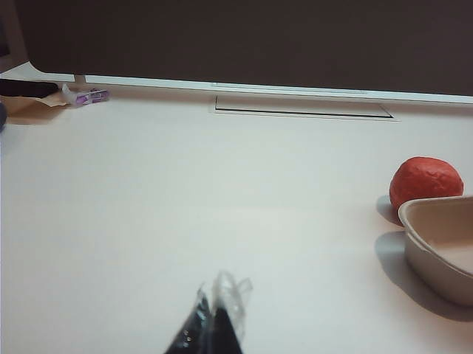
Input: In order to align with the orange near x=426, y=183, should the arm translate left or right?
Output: Hmm, right.
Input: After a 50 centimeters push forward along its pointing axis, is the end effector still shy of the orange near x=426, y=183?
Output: no
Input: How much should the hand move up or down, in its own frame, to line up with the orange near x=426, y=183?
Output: You'd move 10.0 centimeters down.
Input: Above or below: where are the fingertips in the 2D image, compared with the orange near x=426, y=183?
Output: In the 2D image, the fingertips are below the orange near x=426, y=183.
